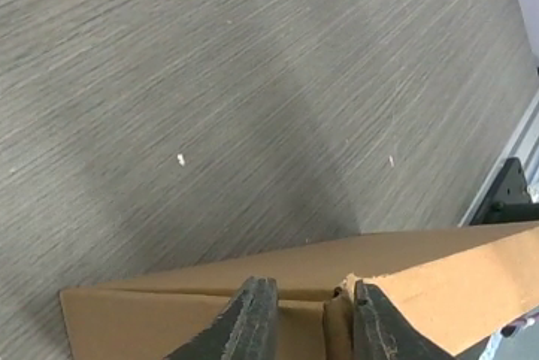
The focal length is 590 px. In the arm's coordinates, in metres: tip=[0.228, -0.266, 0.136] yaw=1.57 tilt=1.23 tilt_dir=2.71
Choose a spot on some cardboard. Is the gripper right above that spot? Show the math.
Cardboard: at (462, 283)
Going straight down, the gripper lands at: (192, 294)
Gap right in the image ≈ 0.073 m
Gap up in the image ≈ 0.004 m
Image right, in the arm's axes = (cos(yaw), sin(yaw)) = (cos(1.57), sin(1.57)) = (0.001, 1.000)
Image up, in the arm's axes = (-sin(yaw), cos(yaw)) = (-1.000, 0.001)
Move = gap right × image right + gap up × image up = 0.073 × (0.001, 1.000) + 0.004 × (-1.000, 0.001) = (-0.004, 0.073) m
Goal = tip + move = (0.228, -0.266) + (-0.004, 0.073) = (0.224, -0.193) m
Distance to move = √((-0.004)² + 0.073²) = 0.073 m
Lined up (within 0.02 m)? 0.073 ≥ 0.02, so no
